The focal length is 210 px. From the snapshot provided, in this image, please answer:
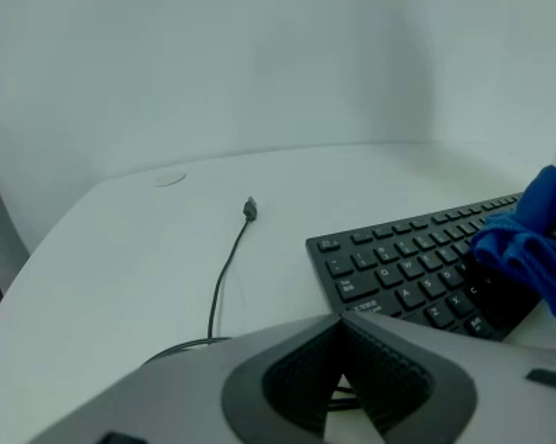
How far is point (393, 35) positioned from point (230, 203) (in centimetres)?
49.6

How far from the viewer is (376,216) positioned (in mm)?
221

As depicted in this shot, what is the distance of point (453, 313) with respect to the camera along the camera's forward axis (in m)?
0.093

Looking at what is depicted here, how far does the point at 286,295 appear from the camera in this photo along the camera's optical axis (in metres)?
0.159

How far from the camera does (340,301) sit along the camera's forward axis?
119 millimetres

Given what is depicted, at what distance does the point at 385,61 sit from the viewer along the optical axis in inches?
13.87

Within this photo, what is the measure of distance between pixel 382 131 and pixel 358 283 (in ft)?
1.504

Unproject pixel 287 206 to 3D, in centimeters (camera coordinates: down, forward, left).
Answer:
(-1.9, 26.1, -1.1)

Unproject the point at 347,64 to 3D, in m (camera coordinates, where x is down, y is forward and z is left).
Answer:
(-0.332, 0.356, -0.126)

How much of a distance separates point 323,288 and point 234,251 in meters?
0.105

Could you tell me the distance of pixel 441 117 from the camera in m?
0.430

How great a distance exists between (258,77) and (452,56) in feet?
1.699

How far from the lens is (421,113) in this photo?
0.422 metres

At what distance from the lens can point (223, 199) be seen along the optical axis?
0.959 ft

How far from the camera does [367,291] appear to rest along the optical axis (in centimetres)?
11.8

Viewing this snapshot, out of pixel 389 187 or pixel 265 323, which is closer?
pixel 265 323

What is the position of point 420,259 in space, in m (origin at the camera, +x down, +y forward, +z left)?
(0.030, 0.129, -0.101)

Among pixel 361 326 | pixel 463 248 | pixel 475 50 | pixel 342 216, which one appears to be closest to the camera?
pixel 361 326

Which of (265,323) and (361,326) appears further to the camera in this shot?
(265,323)

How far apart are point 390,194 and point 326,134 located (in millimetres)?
245

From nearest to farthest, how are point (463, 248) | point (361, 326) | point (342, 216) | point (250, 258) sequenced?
1. point (361, 326)
2. point (463, 248)
3. point (250, 258)
4. point (342, 216)

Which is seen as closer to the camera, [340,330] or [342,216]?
[340,330]

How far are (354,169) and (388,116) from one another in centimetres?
22.9
